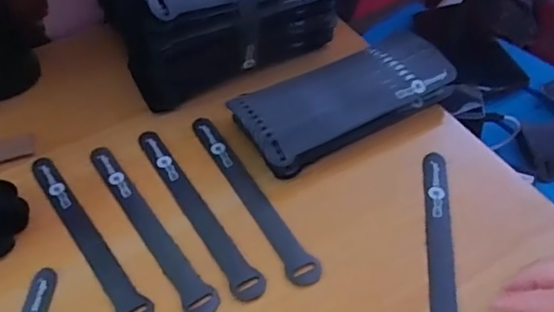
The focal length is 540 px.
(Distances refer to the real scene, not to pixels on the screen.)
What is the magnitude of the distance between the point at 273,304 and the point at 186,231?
0.100 meters

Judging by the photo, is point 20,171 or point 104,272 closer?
point 104,272

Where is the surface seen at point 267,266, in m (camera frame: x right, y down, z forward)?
(-0.008, 0.087, 0.427)

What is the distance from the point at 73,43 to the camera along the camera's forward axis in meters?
0.673

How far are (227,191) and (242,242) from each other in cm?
5.7

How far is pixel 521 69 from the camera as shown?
730mm

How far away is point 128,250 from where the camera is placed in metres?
0.445

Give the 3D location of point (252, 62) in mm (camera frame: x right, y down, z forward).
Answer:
(-25, -99, 573)

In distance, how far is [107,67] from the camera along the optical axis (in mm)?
627

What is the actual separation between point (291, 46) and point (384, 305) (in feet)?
0.992

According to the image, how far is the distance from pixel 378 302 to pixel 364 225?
70 millimetres

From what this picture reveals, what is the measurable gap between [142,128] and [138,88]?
6.6cm

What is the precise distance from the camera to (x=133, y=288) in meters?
0.421

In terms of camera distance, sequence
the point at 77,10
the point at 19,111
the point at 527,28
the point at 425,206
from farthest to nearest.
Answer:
1. the point at 527,28
2. the point at 77,10
3. the point at 19,111
4. the point at 425,206

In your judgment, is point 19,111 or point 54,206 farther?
point 19,111

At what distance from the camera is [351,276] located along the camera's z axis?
420mm

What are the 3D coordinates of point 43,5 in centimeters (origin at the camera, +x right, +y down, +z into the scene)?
(-28.1, -18.1, 65.3)

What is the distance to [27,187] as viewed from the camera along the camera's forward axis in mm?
495

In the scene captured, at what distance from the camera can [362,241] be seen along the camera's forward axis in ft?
1.454

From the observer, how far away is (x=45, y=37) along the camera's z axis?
2.208ft

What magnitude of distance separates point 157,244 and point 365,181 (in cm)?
19.1

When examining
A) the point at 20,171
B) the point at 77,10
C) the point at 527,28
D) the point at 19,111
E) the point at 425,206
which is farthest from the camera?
the point at 527,28
